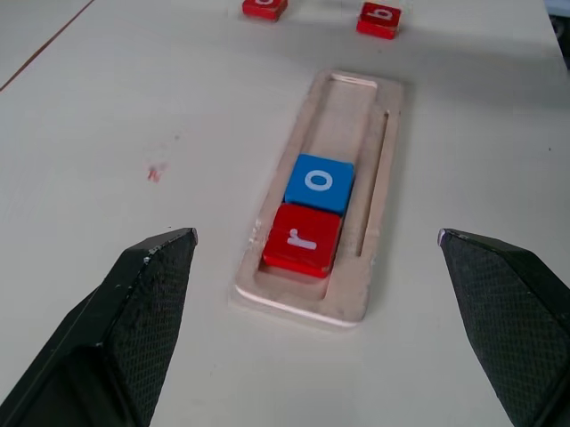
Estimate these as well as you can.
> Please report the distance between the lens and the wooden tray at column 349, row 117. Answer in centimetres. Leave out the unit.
21.2
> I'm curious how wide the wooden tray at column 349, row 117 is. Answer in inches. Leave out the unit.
2.3
